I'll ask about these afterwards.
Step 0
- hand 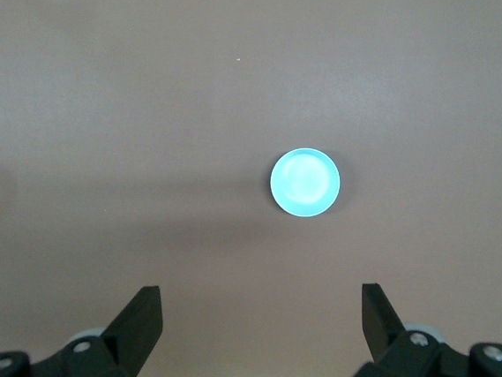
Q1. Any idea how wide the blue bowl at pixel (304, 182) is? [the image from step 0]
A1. 0.125 m

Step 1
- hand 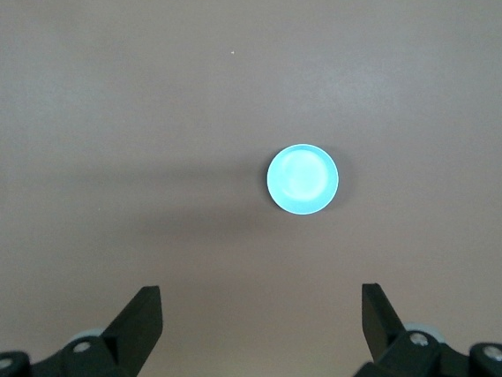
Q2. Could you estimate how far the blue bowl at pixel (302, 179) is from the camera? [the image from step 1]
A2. 0.612 m

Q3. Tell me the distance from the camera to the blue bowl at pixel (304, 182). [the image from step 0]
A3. 0.628 m

